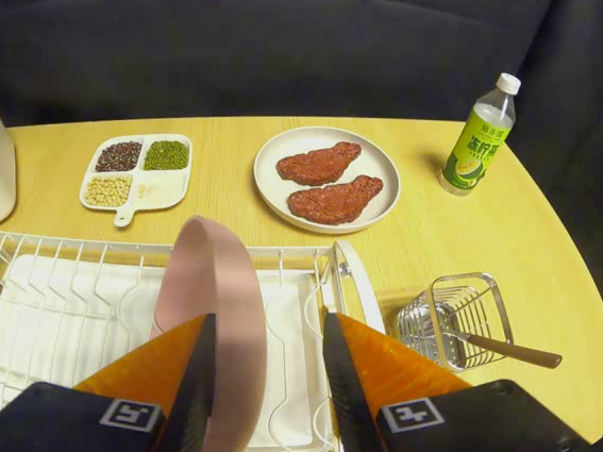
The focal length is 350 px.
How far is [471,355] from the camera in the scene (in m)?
0.288

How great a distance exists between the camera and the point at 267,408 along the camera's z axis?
0.913 ft

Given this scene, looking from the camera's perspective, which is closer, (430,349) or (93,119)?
(430,349)

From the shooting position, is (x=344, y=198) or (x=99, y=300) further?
(x=344, y=198)

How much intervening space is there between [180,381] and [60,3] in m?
0.593

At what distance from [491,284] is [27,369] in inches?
18.62

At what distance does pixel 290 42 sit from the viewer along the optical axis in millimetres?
508

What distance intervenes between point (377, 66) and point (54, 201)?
618 millimetres

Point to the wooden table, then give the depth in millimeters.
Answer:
[526,251], 431 millimeters

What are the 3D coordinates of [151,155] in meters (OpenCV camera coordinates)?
(-0.213, -0.110, 0.451)

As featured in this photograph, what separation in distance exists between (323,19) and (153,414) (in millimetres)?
612

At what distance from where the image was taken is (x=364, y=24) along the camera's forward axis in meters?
0.505

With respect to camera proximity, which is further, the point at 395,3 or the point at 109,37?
the point at 395,3

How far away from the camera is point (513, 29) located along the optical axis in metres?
0.564

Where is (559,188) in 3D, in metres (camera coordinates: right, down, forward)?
(0.709, -0.084, 0.755)

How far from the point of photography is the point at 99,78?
0.468 meters

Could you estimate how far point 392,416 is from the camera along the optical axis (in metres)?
0.071

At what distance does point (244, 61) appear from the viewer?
20.52 inches
